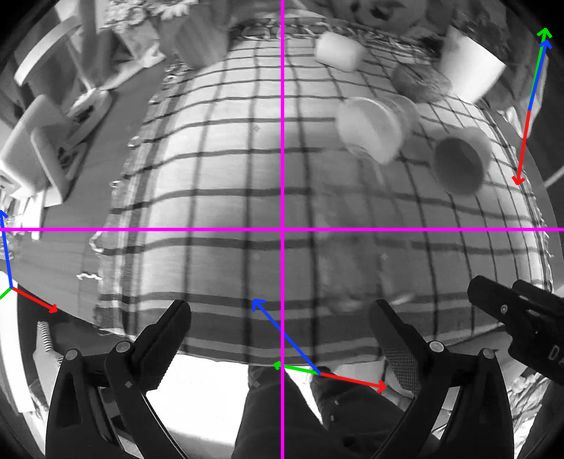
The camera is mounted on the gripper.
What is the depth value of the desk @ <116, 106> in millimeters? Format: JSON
{"answer_mm": 310}
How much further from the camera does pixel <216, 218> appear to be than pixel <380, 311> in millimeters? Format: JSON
{"answer_mm": 109}
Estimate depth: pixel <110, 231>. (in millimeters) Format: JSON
{"answer_mm": 208}
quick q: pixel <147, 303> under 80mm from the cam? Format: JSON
{"answer": false}
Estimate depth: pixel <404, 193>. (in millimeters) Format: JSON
{"answer_mm": 196}
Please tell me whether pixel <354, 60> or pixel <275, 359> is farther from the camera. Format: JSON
{"answer": "pixel <354, 60>"}
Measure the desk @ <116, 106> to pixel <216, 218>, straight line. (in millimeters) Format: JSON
{"answer_mm": 426}
